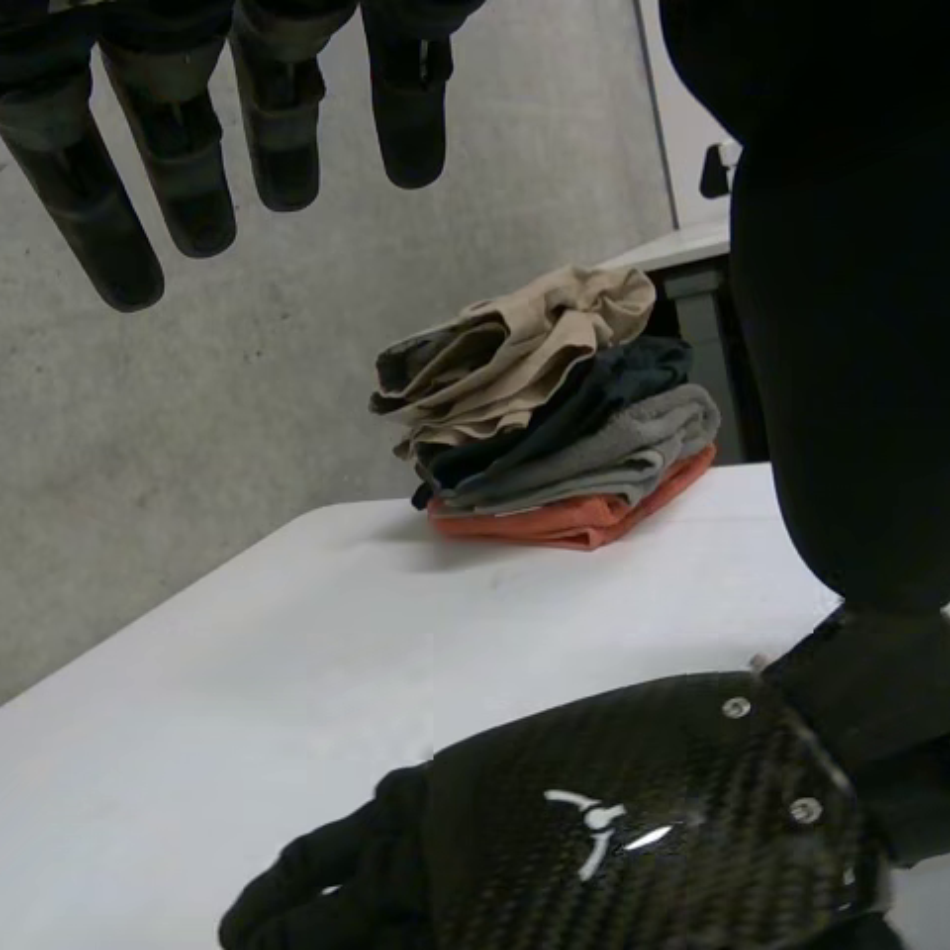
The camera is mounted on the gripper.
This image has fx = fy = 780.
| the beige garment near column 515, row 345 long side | 253 mm |
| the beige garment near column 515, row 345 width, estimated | 88 mm |
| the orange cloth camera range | 624 mm |
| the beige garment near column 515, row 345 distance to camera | 598 mm |
